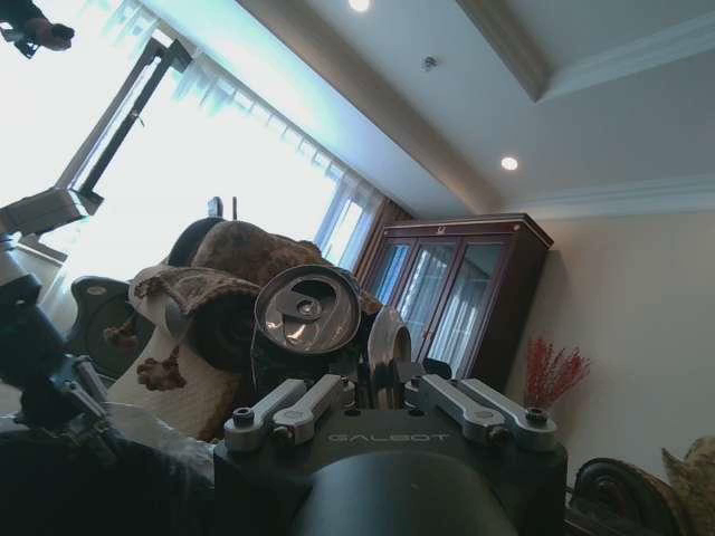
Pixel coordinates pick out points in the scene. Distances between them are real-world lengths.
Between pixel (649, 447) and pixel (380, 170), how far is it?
2.68m
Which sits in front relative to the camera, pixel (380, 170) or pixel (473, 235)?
pixel (473, 235)
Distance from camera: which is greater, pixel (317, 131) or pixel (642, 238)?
pixel (317, 131)
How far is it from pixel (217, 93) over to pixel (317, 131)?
0.83m
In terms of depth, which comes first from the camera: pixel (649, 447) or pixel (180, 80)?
pixel (649, 447)
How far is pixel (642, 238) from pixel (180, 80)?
3.40m
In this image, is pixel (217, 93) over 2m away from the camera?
yes
